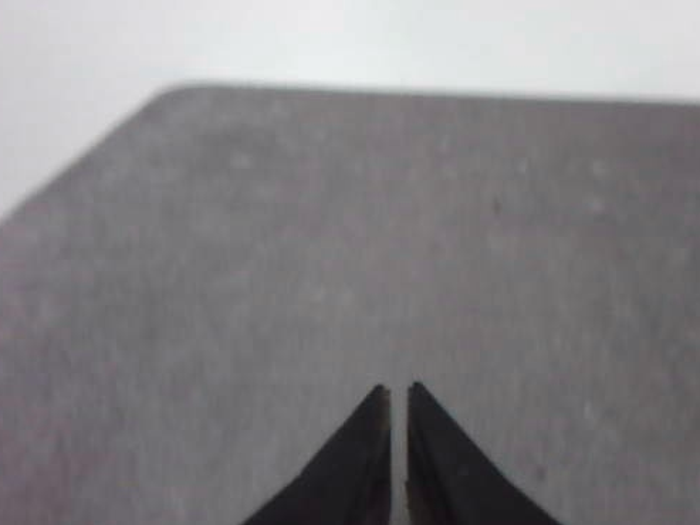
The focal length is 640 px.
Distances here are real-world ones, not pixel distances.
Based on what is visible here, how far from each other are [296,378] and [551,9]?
0.519 meters

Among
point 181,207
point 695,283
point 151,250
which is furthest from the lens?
point 181,207

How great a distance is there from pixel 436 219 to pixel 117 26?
1.465 feet

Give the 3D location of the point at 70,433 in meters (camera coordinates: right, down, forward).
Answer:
(-0.122, 0.075, 0.296)

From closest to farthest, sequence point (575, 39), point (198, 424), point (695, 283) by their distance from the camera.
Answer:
point (198, 424) → point (695, 283) → point (575, 39)

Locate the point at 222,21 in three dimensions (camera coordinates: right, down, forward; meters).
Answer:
(-0.134, -0.255, 0.691)

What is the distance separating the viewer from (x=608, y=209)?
471 mm

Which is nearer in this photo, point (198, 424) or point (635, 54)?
point (198, 424)

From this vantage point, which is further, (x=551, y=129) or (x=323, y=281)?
(x=551, y=129)

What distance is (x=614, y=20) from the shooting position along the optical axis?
65.3cm

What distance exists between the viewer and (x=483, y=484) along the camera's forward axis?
0.276 feet

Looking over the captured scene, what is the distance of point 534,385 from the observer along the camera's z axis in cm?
31.4

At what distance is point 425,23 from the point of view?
0.673 metres

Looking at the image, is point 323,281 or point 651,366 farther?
point 323,281

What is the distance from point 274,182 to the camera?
513 mm

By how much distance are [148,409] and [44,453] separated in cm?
4.4

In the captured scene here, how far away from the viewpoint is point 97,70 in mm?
725

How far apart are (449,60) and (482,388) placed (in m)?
0.472

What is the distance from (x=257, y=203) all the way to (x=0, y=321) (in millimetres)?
182

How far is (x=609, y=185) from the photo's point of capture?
0.505 metres

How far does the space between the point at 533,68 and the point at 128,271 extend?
48.5 centimetres

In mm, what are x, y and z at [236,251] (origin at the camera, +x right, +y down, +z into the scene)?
(-73, -7, 424)

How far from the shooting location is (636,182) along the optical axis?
1.672 ft
